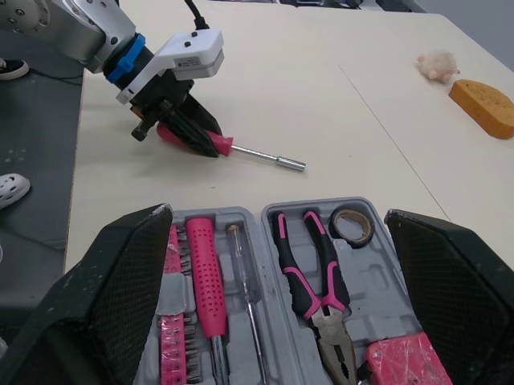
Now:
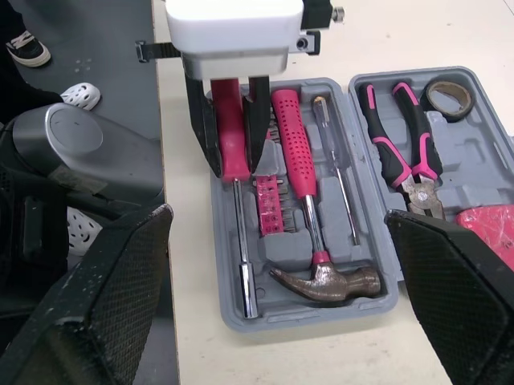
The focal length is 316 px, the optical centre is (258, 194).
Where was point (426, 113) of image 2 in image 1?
[332, 241]
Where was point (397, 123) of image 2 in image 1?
[308, 250]
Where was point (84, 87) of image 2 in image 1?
[12, 179]
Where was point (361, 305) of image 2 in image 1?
out of view
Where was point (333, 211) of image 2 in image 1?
[242, 353]
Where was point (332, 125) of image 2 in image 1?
[245, 255]
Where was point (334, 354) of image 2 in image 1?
out of view
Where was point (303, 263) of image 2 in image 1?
out of view
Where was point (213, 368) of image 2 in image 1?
out of view
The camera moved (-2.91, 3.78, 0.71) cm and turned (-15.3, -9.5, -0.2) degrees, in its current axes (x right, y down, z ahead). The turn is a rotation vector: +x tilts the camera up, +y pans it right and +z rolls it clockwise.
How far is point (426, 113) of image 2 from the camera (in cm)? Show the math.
Same point in image 1: (332, 241)
Lens distortion: small
Corrected for the turn = (332, 241) rotated by (15.3, 9.5, 0.2) degrees = (390, 157)
Disparity in y = 157 - 113 = 44 px
Pixels from centre = 157 - 194 = -37 px
Depth = (focal length * move down - pixels from centre * move ahead) / disparity = (316 * 3.78 - (-37) * 0.71) / 44 = (1194.48 - (-26.27)) / 44 = 1220.75 / 44 = 27.7 cm
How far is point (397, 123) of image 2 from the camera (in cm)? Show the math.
Same point in image 1: (308, 250)
Lens distortion: small
Corrected for the turn = (308, 250) rotated by (15.3, 9.5, 0.2) degrees = (363, 166)
Disparity in y = 166 - 123 = 43 px
Pixels from centre = 166 - 194 = -28 px
Depth = (focal length * move down - pixels from centre * move ahead) / disparity = (316 * 3.78 - (-28) * 0.71) / 43 = (1194.48 - (-19.88)) / 43 = 1214.36 / 43 = 28.2 cm
